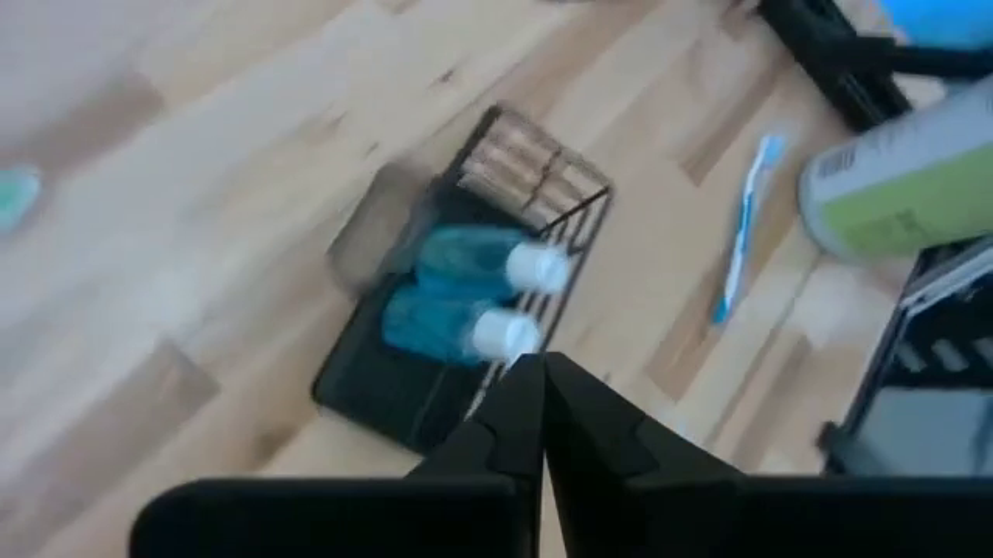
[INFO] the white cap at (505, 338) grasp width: 31 millimeters
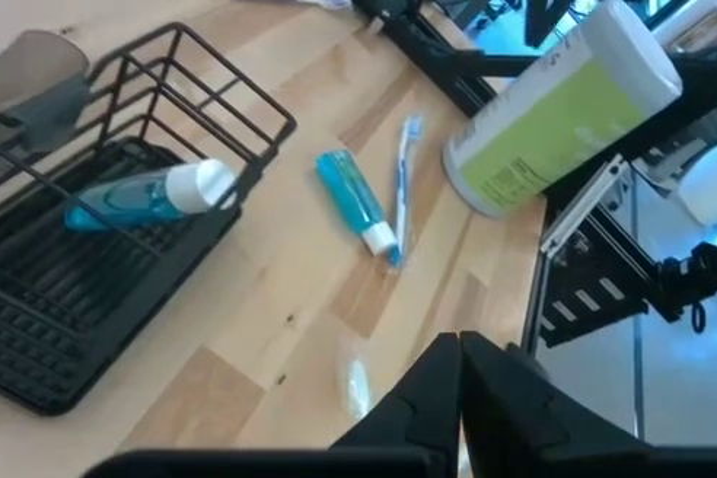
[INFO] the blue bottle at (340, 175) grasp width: 29 millimeters
